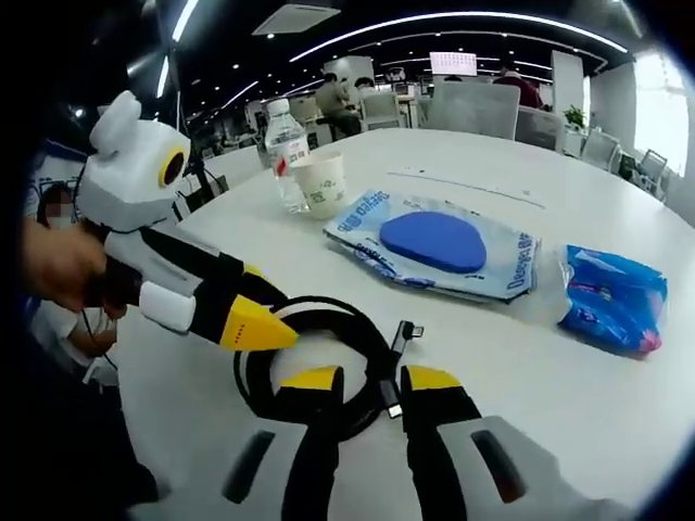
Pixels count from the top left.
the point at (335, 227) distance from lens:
26.1 cm
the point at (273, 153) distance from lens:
28.6 cm
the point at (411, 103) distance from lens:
271.3 cm
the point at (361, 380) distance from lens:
14.1 cm
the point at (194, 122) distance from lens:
341.9 cm
